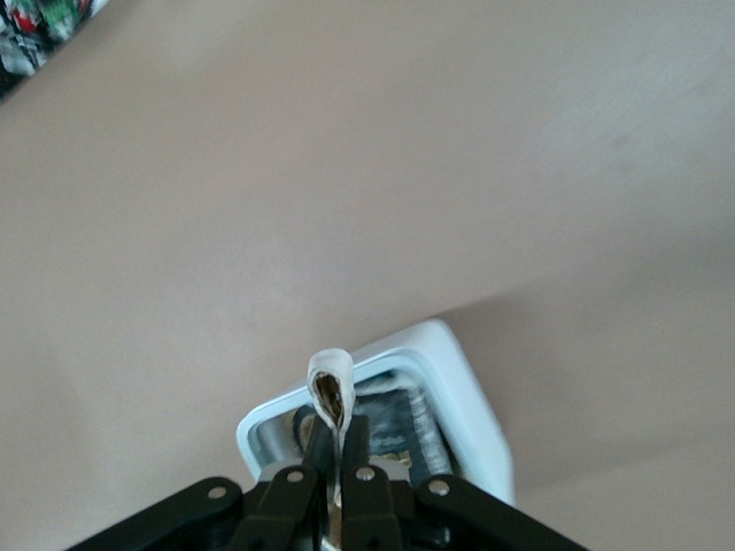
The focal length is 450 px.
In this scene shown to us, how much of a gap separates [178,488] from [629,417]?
17.47 inches

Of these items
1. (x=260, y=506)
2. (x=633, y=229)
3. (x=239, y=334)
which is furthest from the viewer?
(x=239, y=334)

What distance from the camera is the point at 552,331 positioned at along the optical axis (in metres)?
0.350

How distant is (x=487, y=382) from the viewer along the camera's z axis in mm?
370

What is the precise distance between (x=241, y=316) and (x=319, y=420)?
294 mm

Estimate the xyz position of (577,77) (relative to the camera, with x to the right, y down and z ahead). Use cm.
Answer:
(15.1, -14.6, 32.3)

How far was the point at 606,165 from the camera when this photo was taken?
0.325 meters

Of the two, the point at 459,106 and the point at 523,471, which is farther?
the point at 523,471

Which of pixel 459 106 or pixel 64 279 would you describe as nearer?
pixel 459 106

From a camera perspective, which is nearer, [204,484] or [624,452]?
[204,484]

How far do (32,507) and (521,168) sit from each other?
68.5 centimetres

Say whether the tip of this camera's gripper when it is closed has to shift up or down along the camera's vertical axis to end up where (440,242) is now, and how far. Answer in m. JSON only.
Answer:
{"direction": "up", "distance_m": 0.088}

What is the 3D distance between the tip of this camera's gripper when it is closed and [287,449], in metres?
0.170

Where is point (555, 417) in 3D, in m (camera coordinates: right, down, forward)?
(0.150, 0.114, 0.358)

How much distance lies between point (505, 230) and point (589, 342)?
4.28 inches

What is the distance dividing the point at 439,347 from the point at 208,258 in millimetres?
248

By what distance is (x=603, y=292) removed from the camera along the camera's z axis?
0.336m

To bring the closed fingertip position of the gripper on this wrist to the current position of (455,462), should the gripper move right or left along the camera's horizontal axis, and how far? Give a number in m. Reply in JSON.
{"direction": "right", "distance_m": 0.064}

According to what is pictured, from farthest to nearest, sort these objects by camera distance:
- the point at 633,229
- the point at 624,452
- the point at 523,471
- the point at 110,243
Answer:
1. the point at 110,243
2. the point at 523,471
3. the point at 624,452
4. the point at 633,229

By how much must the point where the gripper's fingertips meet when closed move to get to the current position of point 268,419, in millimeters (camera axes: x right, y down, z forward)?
(-60, 38, 142)

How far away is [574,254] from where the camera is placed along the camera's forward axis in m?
0.338

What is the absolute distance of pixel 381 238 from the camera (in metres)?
0.379

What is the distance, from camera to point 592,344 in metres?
0.343

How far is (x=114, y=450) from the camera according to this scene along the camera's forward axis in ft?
1.627

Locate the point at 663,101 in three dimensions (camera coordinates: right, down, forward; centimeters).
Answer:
(20.6, -12.4, 31.0)

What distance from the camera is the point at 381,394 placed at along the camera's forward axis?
10.10 inches

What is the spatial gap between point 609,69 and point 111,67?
445 mm
